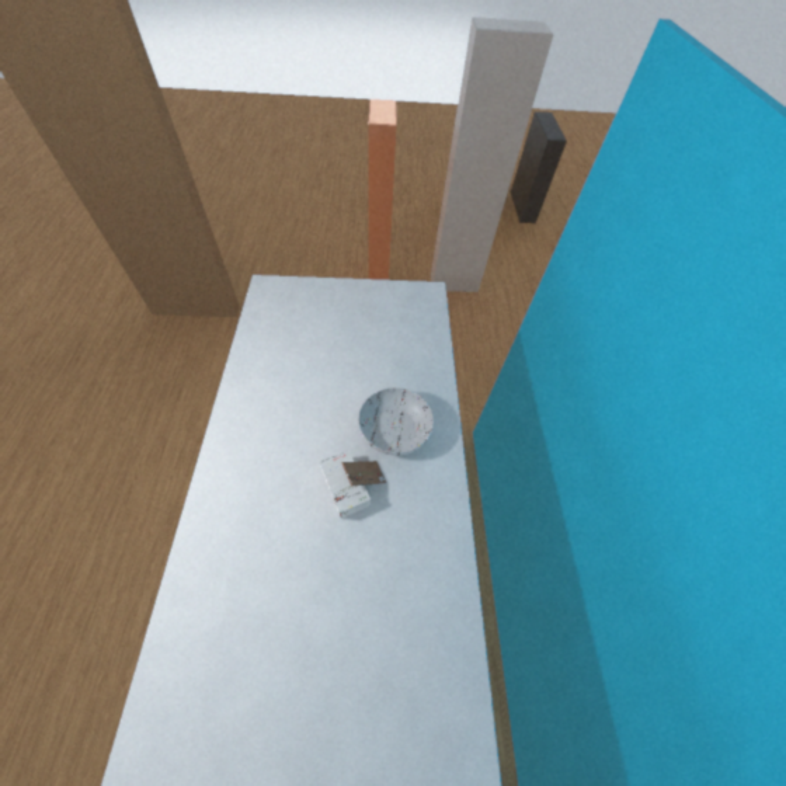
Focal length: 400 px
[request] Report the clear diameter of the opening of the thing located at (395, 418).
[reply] 15.6 cm
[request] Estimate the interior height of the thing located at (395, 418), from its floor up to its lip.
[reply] 4.2 cm
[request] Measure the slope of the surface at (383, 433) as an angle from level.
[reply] 1°
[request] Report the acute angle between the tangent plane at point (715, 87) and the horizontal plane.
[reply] 90°
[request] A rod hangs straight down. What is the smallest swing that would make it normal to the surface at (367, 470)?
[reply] 39°
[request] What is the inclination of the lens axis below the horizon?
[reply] 56°
